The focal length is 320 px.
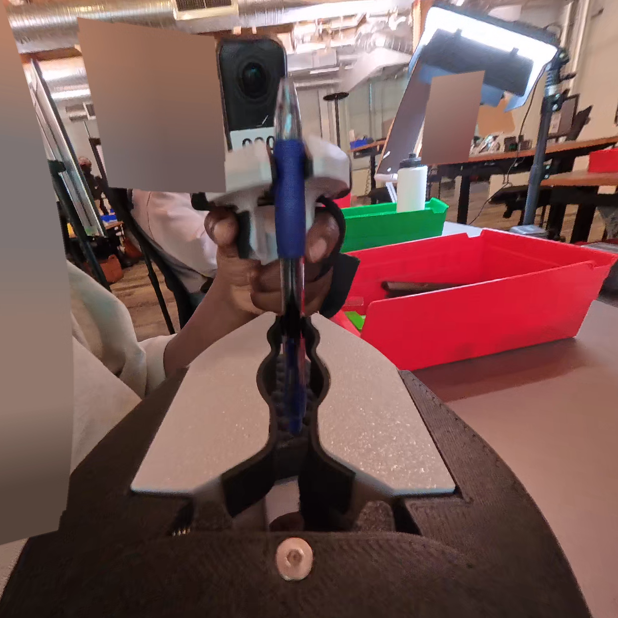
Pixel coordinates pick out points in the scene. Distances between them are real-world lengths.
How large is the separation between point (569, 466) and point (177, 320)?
8.845ft

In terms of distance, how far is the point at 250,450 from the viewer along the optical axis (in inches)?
2.68

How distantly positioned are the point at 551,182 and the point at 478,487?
244.1 cm

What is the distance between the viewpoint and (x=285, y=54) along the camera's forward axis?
21.3 centimetres

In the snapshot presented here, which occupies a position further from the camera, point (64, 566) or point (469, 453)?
point (469, 453)

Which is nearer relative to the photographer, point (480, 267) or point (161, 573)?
point (161, 573)

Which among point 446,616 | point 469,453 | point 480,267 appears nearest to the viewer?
point 446,616

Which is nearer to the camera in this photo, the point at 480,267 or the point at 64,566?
the point at 64,566

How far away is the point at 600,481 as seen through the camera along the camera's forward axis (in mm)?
234

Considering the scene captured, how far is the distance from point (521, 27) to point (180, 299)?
1074 mm

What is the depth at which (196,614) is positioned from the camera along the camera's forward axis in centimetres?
3.9

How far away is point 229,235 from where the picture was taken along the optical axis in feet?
0.549

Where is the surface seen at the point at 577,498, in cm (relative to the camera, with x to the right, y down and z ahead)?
(18.7, 13.4, 22.4)

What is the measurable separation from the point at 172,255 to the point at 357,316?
0.719 meters

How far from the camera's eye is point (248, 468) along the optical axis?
6.5cm

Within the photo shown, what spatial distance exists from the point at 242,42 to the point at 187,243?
30.83 inches

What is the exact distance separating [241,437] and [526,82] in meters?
0.952

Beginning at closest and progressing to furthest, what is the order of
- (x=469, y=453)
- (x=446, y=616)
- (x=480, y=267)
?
(x=446, y=616)
(x=469, y=453)
(x=480, y=267)

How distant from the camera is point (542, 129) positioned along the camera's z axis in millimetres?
847

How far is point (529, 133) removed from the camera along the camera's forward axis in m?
3.762

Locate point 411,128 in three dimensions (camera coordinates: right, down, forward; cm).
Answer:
(34.3, -60.8, 118.9)

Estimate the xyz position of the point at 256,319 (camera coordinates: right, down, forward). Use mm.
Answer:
(-20, 5, 119)

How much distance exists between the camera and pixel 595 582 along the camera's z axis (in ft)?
0.582
